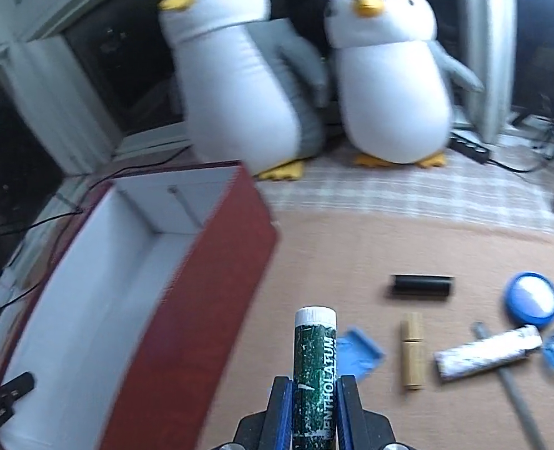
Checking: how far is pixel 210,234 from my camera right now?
About 10 inches from the camera.
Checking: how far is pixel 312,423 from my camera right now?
Approximately 4 inches.
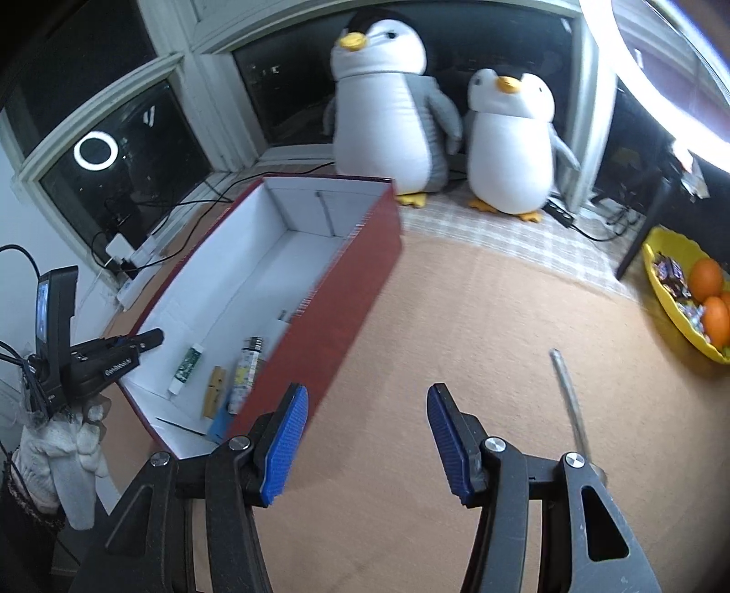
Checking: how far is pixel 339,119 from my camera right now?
About 13 inches from the camera.
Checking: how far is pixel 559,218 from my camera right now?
Approximately 13 inches.
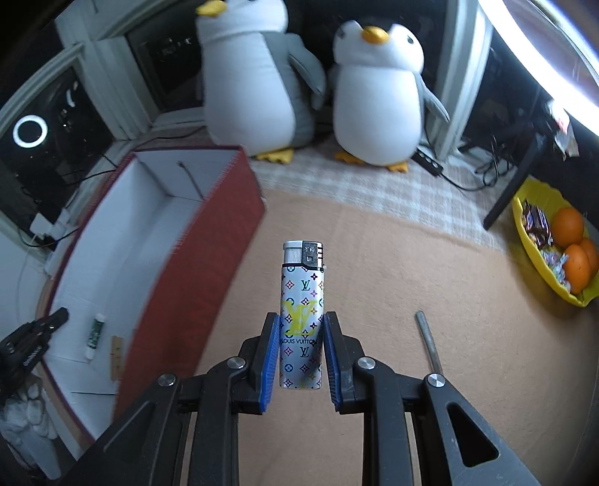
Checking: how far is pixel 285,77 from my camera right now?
About 9 inches from the camera.
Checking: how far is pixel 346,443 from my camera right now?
Approximately 6 inches.
